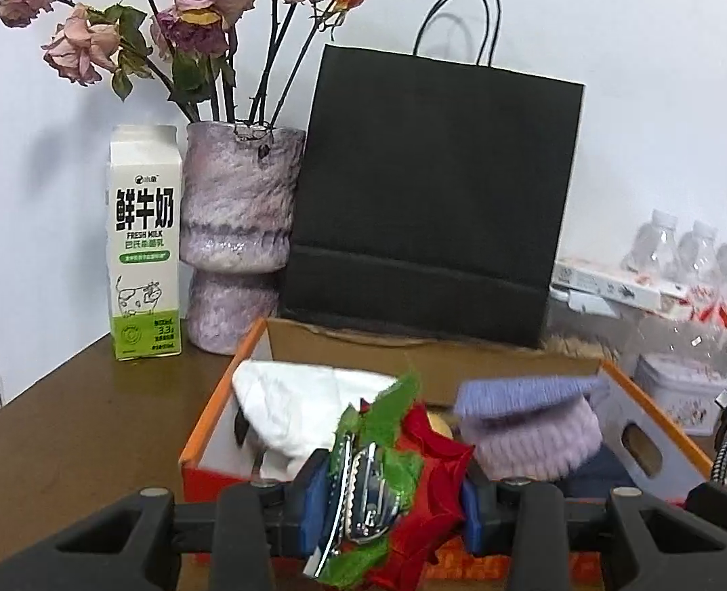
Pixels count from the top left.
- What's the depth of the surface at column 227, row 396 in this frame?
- 307 millimeters
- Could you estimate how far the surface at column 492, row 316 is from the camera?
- 482 millimeters
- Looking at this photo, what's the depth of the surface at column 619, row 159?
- 537 millimeters
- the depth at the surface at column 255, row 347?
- 399 millimeters
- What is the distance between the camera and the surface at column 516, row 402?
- 307 millimeters
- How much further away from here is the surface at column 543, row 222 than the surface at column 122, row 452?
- 115 millimeters
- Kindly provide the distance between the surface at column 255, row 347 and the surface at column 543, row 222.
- 283 millimeters
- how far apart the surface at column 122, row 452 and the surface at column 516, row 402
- 286 millimeters
